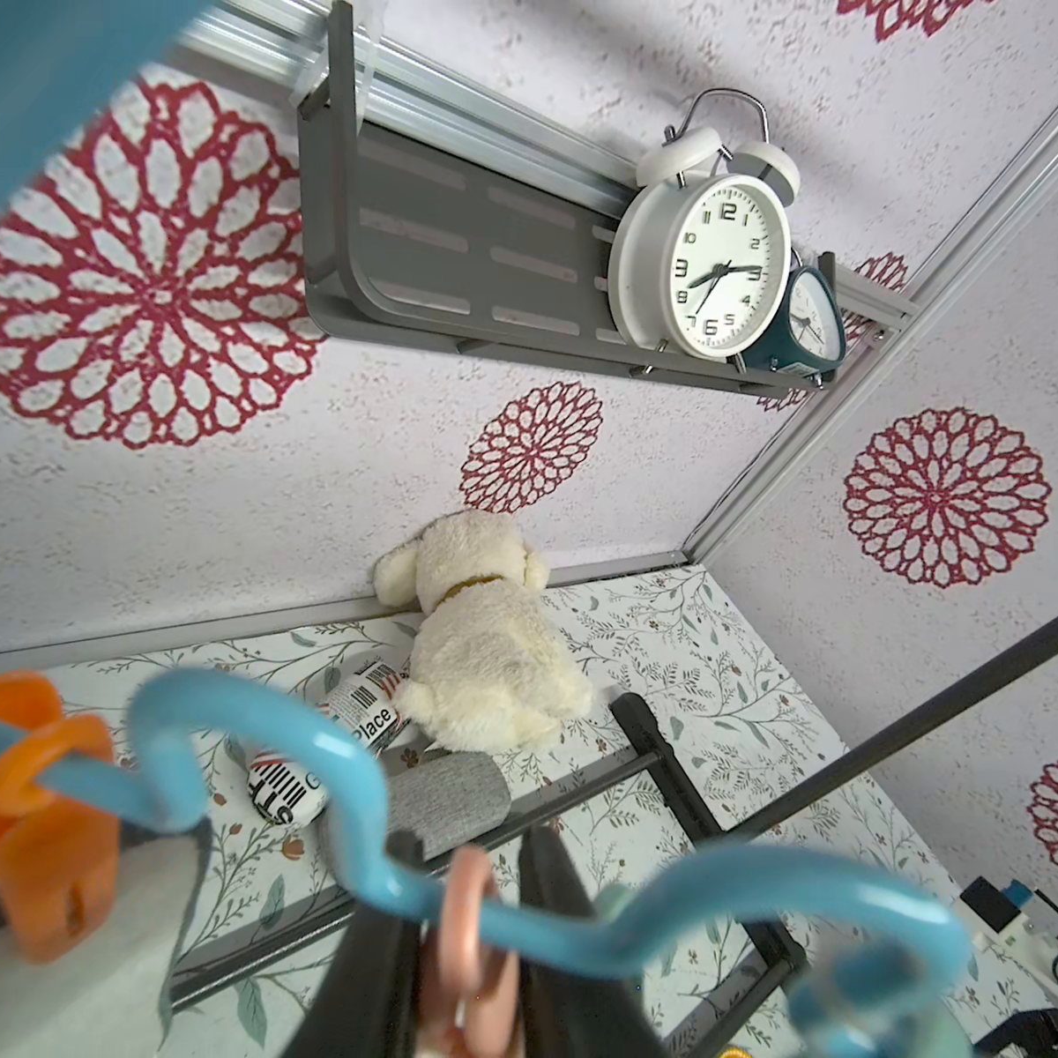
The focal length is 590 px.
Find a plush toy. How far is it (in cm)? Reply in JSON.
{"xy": [494, 685], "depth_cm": 48.3}
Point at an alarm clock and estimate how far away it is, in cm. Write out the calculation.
Position in the image: (699, 258)
Endpoints: (683, 351), (721, 145)
Span in the image = √((721 - 683)² + (351 - 145)²) = 209 px
Real span ≈ 13.2 cm
Depth = focal length × real span / span in the image = 590 × 13.2 / 209 = 37.3 cm
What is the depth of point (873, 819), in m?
0.728
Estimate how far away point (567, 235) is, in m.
0.390
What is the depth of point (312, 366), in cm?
42.5
